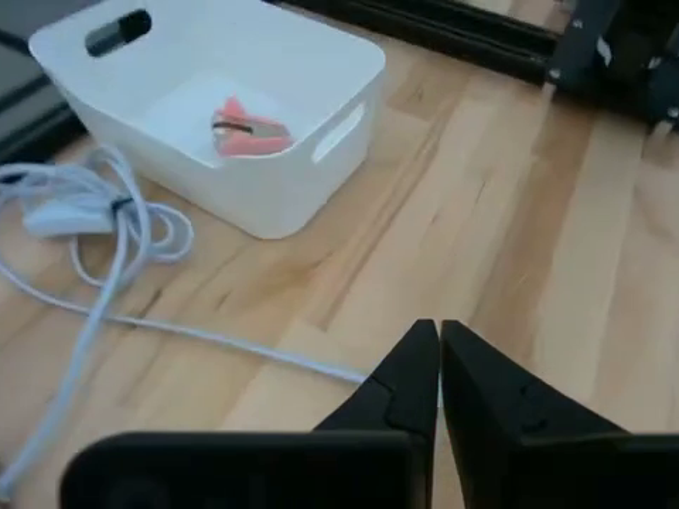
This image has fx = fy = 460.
1. Would the white plug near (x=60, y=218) get closer to the centre if the camera's view shifted right?
No.
2. Scanning the image from left to right, would you reach the white plug before or after the gripper?
Before.
3. When the white bin near (x=222, y=48) is dragged toward the photo's centre, which side of it trails, right or left?
Left.
